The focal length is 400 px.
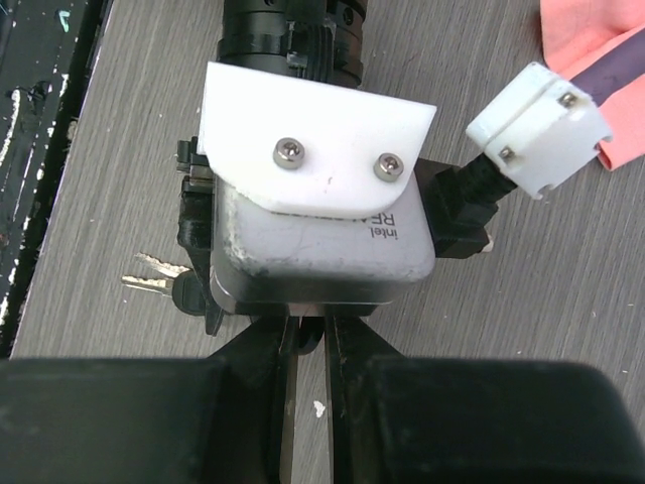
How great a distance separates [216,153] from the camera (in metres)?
0.066

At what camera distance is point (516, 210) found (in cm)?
23.2

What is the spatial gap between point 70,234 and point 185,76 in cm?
11.7

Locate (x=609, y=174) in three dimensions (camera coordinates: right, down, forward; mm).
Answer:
(172, -42, 230)

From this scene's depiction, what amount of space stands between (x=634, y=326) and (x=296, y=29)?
25.2 centimetres

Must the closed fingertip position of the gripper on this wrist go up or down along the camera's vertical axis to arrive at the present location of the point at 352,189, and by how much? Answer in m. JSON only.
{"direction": "up", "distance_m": 0.028}

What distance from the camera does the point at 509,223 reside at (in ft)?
0.761

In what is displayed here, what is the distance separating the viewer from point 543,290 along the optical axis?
0.233 metres

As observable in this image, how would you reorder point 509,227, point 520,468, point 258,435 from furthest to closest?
point 509,227 → point 258,435 → point 520,468

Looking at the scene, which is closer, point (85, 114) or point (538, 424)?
point (538, 424)

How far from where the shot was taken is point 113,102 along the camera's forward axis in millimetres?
233

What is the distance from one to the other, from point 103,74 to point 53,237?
0.334 feet

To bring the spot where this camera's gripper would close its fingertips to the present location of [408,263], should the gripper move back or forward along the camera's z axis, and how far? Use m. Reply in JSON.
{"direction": "back", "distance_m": 0.075}

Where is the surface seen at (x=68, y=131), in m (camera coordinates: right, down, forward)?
(-0.149, -0.069, 0.235)

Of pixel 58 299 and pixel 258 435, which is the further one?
pixel 58 299

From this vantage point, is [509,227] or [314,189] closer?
[314,189]

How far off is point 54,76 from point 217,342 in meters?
0.185

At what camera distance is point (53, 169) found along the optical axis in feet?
0.773

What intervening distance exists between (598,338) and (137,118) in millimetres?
304

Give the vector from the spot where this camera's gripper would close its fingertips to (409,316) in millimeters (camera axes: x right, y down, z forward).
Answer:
(57, 24, 86)

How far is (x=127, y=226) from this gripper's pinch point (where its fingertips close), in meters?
0.143

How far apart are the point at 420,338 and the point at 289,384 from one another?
166 mm

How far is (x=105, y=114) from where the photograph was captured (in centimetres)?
23.3

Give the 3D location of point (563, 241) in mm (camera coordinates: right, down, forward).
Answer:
(146, -3, 232)

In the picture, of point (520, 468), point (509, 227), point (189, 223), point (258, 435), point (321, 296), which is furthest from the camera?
point (509, 227)

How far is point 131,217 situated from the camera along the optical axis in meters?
0.235

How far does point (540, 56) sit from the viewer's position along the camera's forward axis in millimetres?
228
